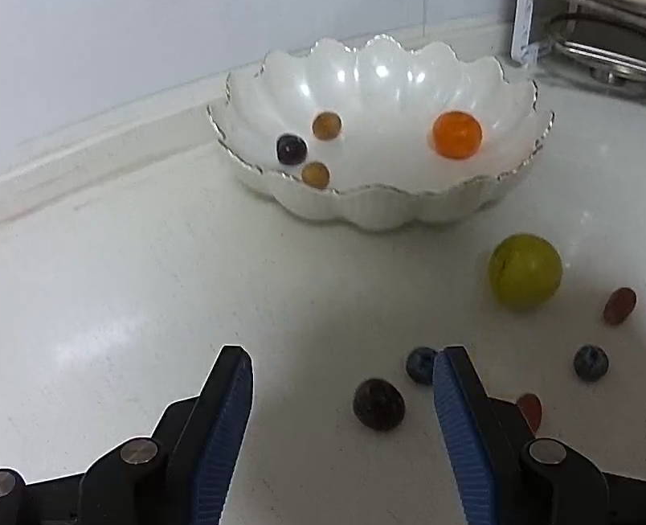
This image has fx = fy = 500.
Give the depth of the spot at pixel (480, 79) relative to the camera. 44.9 cm
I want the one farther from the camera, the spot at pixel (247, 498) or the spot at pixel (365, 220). the spot at pixel (365, 220)
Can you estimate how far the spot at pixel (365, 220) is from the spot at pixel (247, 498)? 19.4 cm
